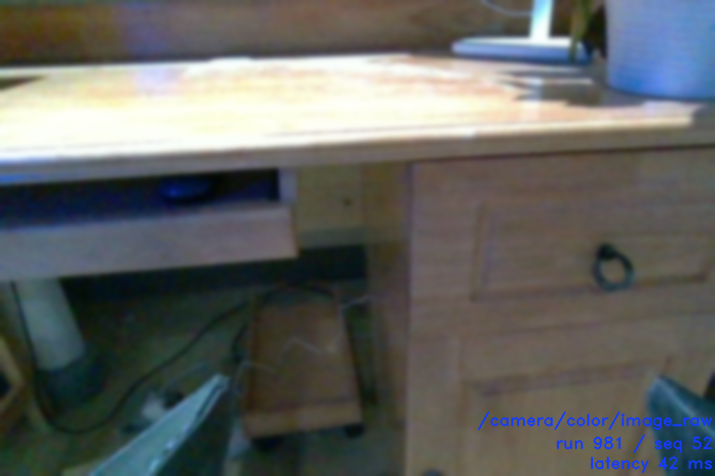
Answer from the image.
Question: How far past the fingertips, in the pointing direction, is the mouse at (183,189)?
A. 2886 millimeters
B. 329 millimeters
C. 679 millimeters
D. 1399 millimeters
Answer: B. 329 millimeters

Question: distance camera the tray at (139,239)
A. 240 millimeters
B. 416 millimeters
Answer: B. 416 millimeters

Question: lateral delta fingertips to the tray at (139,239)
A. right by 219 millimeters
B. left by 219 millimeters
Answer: B. left by 219 millimeters

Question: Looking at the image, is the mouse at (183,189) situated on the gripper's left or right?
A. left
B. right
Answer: A. left

